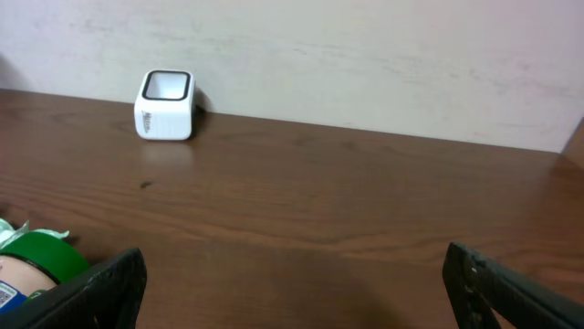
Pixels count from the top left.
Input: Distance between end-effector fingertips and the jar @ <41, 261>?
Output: About 20.9 cm
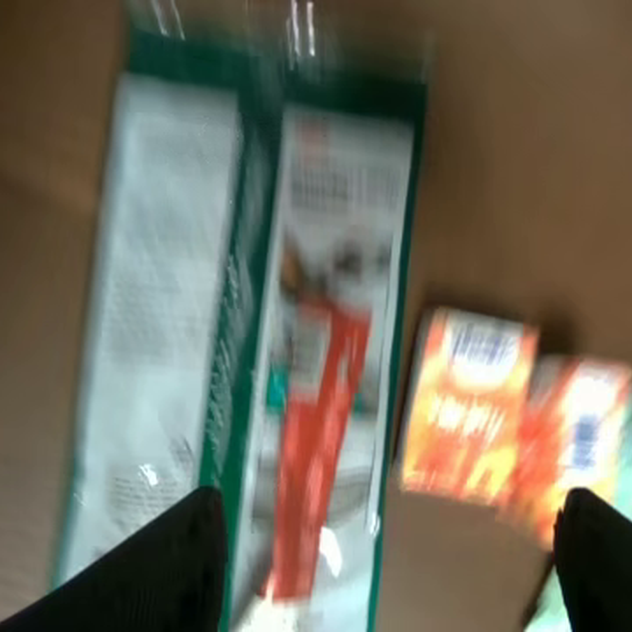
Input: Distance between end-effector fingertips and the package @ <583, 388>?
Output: About 16.4 cm
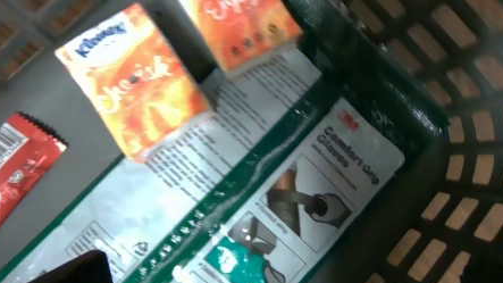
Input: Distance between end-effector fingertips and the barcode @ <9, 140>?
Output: About 18.9 cm
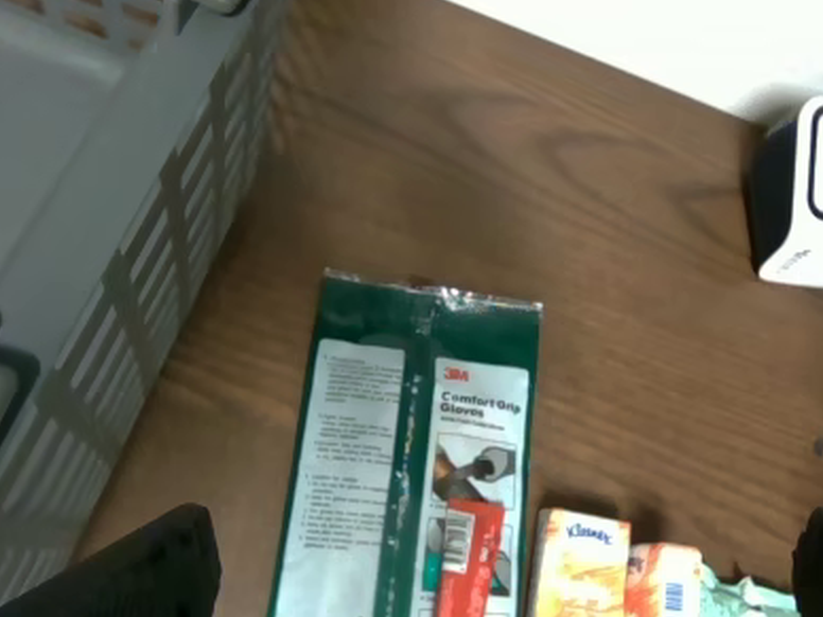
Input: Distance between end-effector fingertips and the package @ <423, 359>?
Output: About 33.1 cm
